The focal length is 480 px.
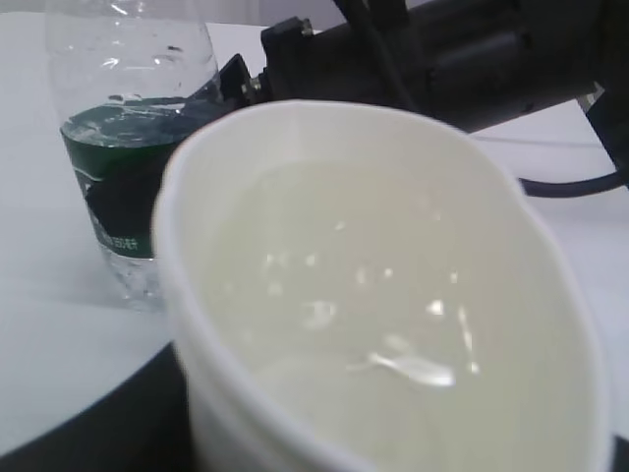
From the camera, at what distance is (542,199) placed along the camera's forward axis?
30.6 cm

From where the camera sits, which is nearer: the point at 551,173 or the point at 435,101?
the point at 435,101

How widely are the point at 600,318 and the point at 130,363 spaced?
8.73 inches

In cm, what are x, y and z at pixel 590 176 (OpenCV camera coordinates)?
(18.6, -2.9, 32.9)

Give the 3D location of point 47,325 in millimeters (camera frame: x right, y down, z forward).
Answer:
(-124, 49, 227)

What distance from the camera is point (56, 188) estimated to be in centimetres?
30.5

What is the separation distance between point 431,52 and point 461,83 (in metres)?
0.02

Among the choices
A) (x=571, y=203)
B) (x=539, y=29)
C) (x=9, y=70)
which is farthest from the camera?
(x=9, y=70)

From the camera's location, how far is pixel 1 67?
434mm

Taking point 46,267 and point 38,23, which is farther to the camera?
point 38,23

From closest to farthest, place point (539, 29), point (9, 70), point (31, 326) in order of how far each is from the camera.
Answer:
point (539, 29), point (31, 326), point (9, 70)

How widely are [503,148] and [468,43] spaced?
0.645 feet

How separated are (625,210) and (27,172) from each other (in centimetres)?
38.0

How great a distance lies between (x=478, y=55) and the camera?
17.5 centimetres

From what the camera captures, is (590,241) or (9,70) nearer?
(590,241)

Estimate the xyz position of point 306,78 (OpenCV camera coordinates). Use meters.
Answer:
(-0.003, -0.053, 0.181)

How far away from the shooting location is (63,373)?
209 mm

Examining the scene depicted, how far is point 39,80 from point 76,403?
12.73 inches

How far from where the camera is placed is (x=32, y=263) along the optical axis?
10.10 inches

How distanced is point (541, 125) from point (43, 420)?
37.2cm

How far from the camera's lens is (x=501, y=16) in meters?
0.17

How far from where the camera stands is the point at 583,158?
0.34 m

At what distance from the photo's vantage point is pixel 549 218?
0.960 ft
